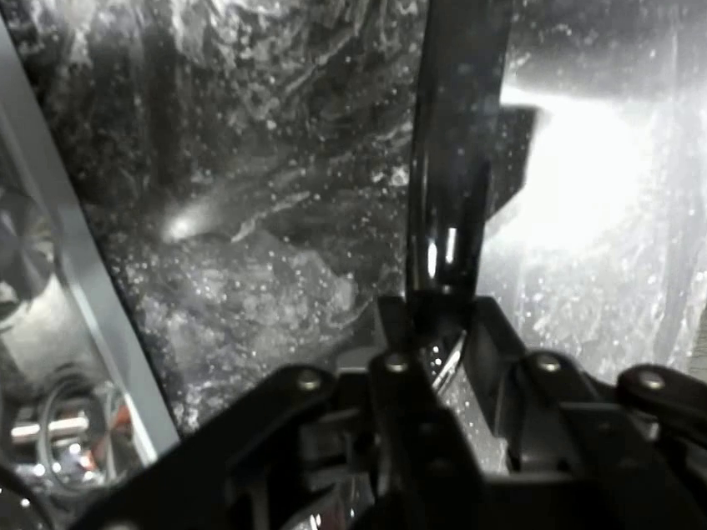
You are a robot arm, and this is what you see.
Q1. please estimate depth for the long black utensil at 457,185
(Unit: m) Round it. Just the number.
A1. 0.15

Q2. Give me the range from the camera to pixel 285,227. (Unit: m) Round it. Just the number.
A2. 0.20

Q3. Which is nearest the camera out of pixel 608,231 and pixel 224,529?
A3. pixel 224,529

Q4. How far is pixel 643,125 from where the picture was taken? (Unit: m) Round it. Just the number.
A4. 0.18

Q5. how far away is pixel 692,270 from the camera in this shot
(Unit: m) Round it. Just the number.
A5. 0.20

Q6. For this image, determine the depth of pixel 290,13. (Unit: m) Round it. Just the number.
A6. 0.17

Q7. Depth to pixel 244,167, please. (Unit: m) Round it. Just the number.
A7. 0.19

